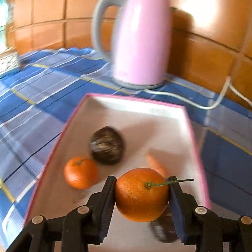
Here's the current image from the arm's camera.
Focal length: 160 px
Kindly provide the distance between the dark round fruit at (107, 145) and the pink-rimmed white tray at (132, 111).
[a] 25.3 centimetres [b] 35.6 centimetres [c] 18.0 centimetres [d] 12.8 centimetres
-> d
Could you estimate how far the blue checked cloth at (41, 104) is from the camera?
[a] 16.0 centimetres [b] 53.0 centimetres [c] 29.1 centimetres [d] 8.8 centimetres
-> c
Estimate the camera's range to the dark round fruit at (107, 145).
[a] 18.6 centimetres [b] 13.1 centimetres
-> a
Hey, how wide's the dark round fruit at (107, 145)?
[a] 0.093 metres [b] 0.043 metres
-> b
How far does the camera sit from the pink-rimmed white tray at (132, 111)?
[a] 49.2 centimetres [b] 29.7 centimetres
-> b
